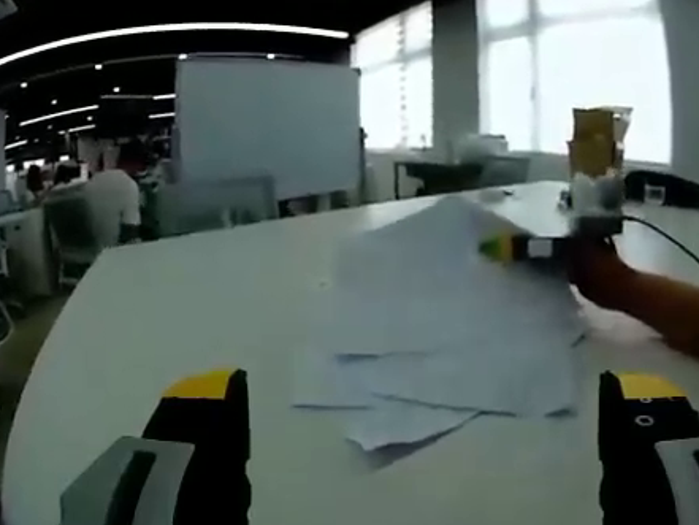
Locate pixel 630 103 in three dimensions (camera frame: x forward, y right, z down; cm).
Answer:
(144.8, 183.7, -102.8)

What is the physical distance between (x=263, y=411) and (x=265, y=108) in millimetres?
1241

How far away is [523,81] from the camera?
2159 mm

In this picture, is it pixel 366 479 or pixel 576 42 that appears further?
pixel 576 42

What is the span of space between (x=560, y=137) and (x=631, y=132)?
0.605 metres

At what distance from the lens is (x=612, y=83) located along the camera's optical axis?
151.2cm

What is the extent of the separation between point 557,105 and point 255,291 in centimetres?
253.8

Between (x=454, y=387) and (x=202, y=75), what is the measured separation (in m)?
1.274

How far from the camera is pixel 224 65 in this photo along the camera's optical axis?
1065mm

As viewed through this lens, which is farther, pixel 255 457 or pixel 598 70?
pixel 598 70

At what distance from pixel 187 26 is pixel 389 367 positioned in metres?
4.252

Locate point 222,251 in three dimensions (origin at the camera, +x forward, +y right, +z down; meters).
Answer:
(0.782, -0.314, -0.019)

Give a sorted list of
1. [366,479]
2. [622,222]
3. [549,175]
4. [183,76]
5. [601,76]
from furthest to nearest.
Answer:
[549,175], [601,76], [183,76], [622,222], [366,479]

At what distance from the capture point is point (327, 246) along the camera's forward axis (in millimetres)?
782

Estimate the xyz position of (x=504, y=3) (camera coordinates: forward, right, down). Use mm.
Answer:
(2025, 1254, -2242)

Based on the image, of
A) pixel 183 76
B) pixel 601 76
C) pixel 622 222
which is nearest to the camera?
pixel 622 222

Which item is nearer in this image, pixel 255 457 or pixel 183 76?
pixel 255 457

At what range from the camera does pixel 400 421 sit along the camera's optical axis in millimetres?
267

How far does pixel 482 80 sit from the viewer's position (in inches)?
98.07

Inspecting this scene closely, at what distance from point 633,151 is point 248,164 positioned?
234.4 cm

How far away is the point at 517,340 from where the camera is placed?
1.149ft

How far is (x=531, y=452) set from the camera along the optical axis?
0.670ft

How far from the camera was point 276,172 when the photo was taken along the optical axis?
1.360 meters
